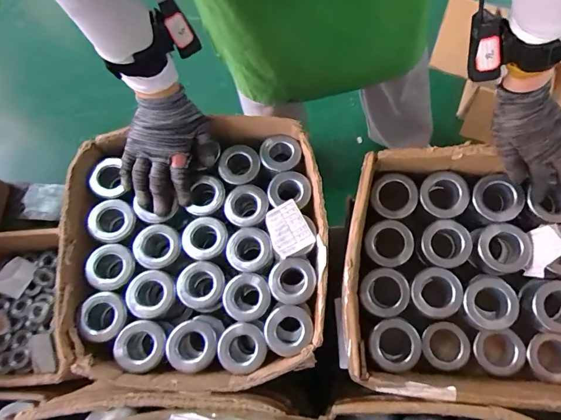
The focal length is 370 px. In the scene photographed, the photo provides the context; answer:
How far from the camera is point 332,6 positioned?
0.563 m

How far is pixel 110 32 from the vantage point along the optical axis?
14.20 inches

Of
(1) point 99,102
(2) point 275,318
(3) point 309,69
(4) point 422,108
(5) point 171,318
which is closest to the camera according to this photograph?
(2) point 275,318

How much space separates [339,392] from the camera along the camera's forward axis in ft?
2.012

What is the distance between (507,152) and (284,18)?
0.373 metres

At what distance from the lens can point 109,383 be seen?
43.6 centimetres

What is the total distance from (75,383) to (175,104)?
644 mm

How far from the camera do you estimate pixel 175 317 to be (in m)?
0.549

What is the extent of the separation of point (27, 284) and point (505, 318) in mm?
1019

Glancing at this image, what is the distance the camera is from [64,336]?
460mm

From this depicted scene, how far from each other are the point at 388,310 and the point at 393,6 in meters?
0.479

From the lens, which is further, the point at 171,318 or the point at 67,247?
the point at 171,318

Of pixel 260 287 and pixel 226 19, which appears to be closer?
pixel 260 287

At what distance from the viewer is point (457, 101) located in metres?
1.208

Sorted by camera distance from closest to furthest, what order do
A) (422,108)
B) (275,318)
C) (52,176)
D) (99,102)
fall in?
1. (275,318)
2. (422,108)
3. (52,176)
4. (99,102)

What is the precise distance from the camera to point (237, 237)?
511 millimetres

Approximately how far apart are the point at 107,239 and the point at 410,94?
2.185ft

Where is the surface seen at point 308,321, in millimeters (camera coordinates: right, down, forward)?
(37, 145, 475)

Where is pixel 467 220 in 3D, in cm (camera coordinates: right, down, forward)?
(30.1, 1.7, 56.4)

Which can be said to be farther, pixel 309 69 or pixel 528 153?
pixel 309 69

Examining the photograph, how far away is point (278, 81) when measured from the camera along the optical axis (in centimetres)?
67.3

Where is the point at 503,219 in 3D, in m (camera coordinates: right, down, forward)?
(0.320, 0.013, 0.497)

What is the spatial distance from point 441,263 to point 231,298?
0.295 m
